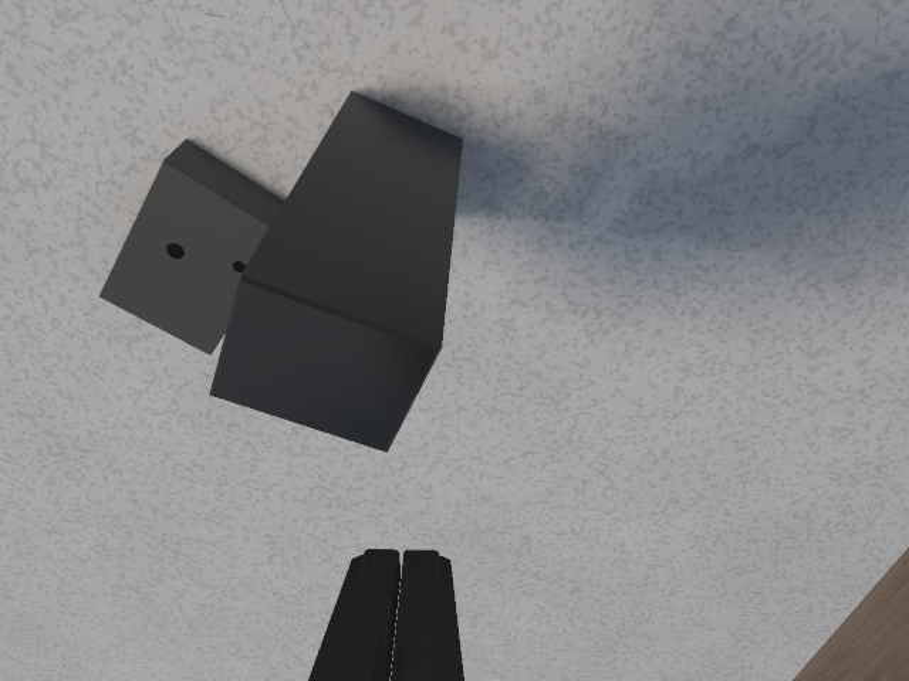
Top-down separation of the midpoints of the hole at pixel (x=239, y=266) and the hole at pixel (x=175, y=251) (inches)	0.8
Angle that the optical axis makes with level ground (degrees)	54
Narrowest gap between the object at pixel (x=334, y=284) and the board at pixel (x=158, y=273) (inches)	0.6
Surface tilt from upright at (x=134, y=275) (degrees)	90
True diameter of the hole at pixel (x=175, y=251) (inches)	0.2
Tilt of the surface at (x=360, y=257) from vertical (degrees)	0
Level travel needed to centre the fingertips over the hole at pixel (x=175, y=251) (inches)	3.5
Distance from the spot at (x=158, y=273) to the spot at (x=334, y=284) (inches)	5.1
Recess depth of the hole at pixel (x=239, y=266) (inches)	0.2
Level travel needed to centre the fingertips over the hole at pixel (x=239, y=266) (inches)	2.7
